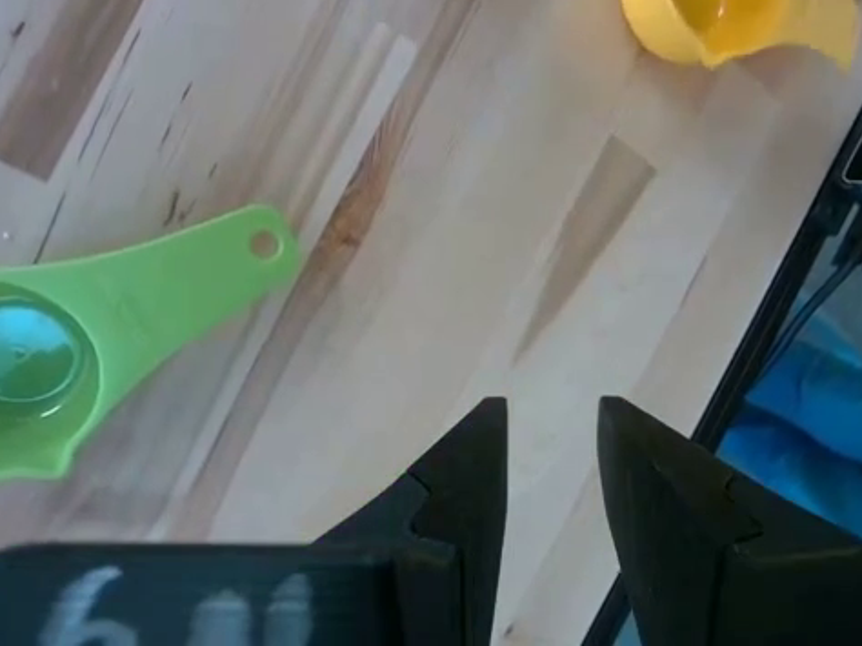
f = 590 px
<question>How far are the gripper fingertips from the green cup at x=30, y=363 in centimeters?</question>
<answer>approximately 20.1 cm</answer>
